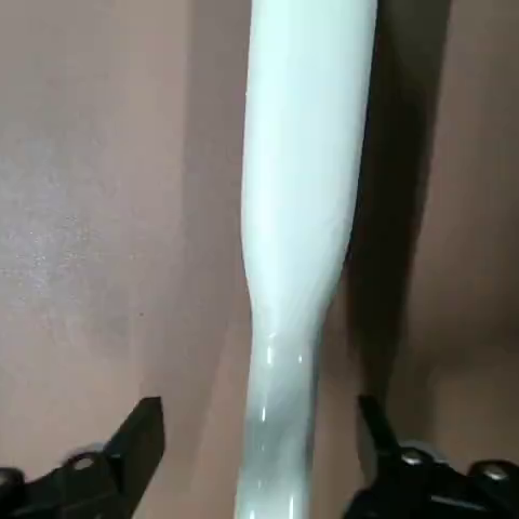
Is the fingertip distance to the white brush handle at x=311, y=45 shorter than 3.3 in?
No.
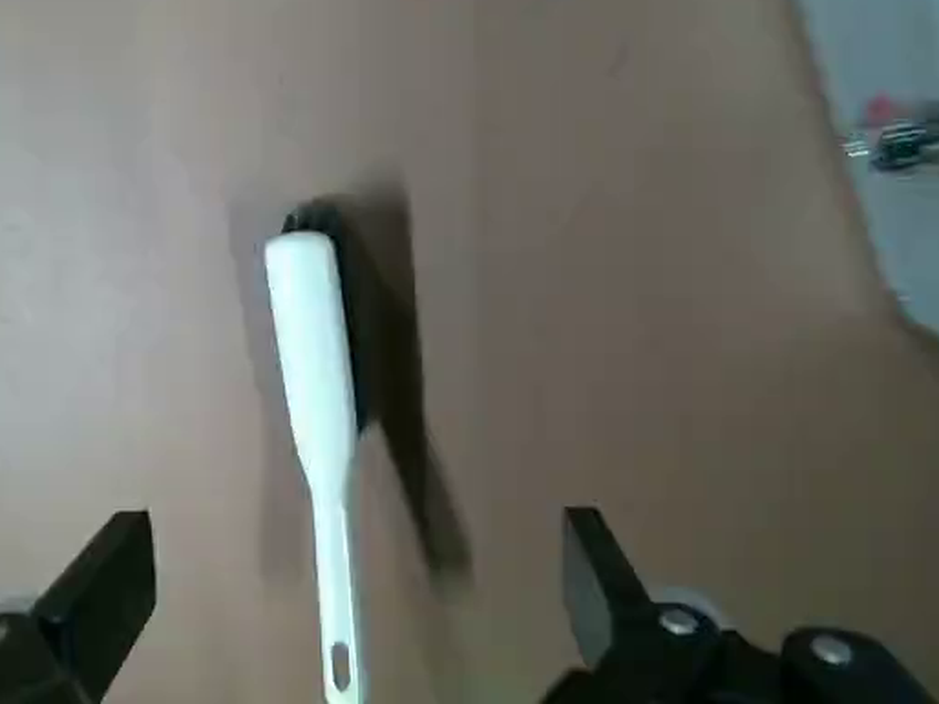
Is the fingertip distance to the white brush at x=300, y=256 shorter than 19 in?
Yes.
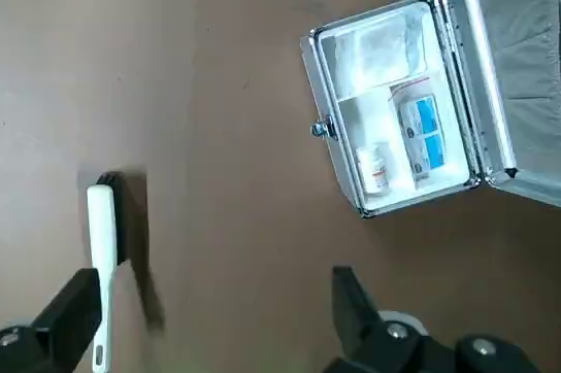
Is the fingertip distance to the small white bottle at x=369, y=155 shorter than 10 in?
No.
